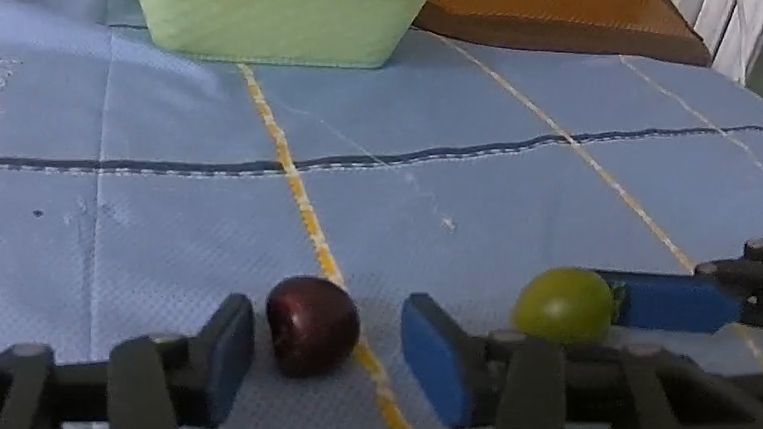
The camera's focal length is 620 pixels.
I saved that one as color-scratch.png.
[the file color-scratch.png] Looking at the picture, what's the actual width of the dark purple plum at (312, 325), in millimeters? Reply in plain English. My estimate is 23 mm.
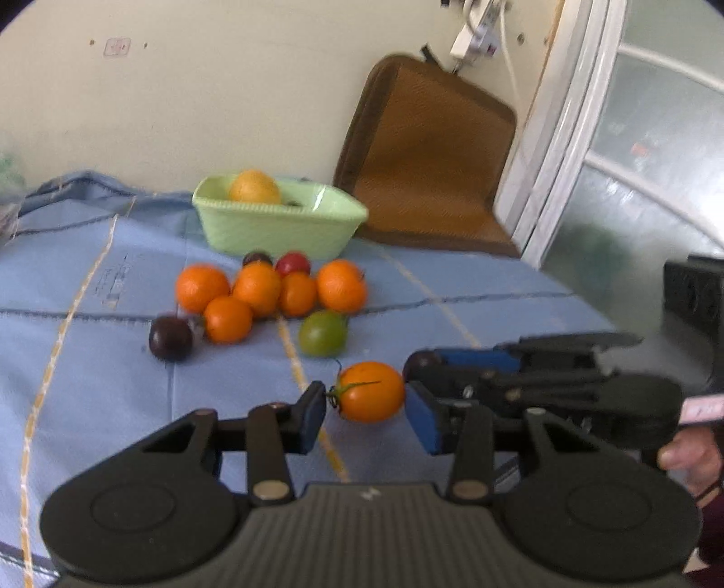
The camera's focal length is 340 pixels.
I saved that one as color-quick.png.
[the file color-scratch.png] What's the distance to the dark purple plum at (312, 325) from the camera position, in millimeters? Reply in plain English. It's 150 mm away.
